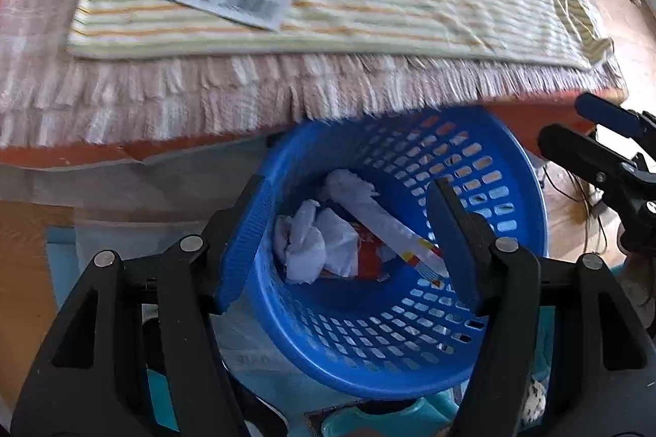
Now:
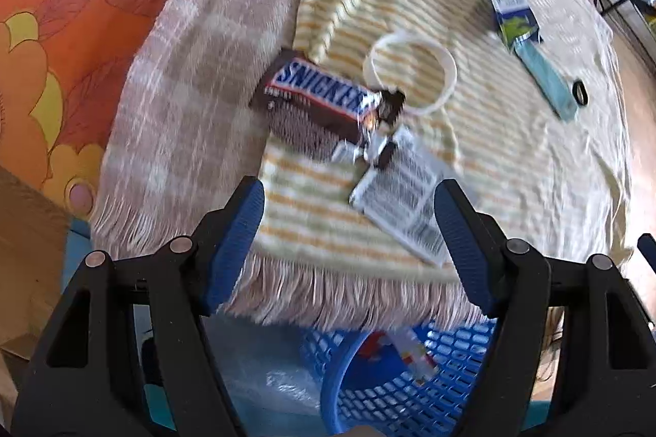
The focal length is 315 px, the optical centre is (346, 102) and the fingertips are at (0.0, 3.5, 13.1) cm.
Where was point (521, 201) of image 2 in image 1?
out of view
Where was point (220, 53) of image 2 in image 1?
out of view
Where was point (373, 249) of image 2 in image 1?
[188, 27]
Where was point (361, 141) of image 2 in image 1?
out of view
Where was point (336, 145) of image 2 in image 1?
out of view
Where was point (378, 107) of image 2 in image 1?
out of view
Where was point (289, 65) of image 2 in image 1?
out of view
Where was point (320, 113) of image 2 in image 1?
out of view
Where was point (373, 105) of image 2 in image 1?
out of view
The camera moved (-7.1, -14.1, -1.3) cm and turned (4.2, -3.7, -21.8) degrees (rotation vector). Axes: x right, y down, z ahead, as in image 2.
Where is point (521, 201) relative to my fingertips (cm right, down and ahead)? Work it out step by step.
Same point in image 1: out of view, so can't triangulate
Estimated depth ~ 22.3 cm
Right of the camera ~ 14.5 cm
Down from the camera ~ 8.2 cm
Offset = (right, down, depth) - fingertips = (14.5, 8.2, 22.3) - (0.0, 3.5, 13.1) = (14.5, 4.7, 9.2) cm
Between the fingers? no
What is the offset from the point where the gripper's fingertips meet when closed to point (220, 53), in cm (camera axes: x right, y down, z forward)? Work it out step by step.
Same point in image 1: out of view, so can't triangulate
Estimated depth ~ 17.1 cm
Right of the camera ~ -7.3 cm
Down from the camera ~ -2.9 cm
Offset = (right, down, depth) - fingertips = (-7.3, -2.9, 17.1) - (0.0, 3.5, 13.1) = (-7.3, -6.4, 4.0) cm
Between the fingers? no
